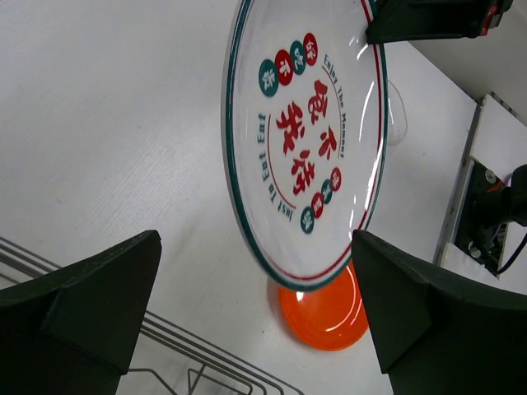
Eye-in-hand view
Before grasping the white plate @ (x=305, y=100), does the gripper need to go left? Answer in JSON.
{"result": false}

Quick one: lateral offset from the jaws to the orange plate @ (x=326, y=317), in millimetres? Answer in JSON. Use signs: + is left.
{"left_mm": -87}

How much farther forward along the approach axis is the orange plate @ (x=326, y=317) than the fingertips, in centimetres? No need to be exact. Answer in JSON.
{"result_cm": 7}

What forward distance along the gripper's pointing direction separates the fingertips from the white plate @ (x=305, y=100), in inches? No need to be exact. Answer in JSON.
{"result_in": 3}

